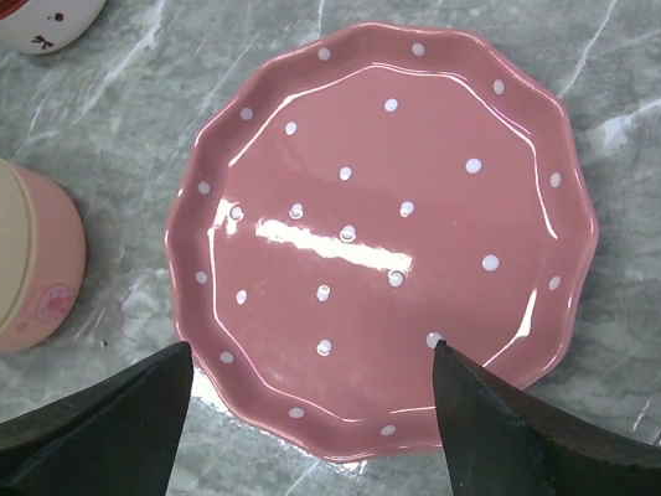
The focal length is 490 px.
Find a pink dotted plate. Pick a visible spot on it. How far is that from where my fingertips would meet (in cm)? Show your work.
Where the fingertips would meet: pixel (309, 355), depth ≈ 14.9 cm
Pink dotted plate: pixel (385, 201), depth ≈ 22.6 cm
Ahead = object depth - fingertip depth = 22.6 - 14.9 = 7.7 cm
Right of the fingertips ≈ 3.2 cm
Down from the fingertips ≈ -6.2 cm
Straight-line distance = √(ahead² + right² + down²) = √(7.7² + 3.2² + (-6.2)²) = 10.4 cm
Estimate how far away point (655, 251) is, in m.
0.195
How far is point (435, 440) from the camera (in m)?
0.195
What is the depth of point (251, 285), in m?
0.247
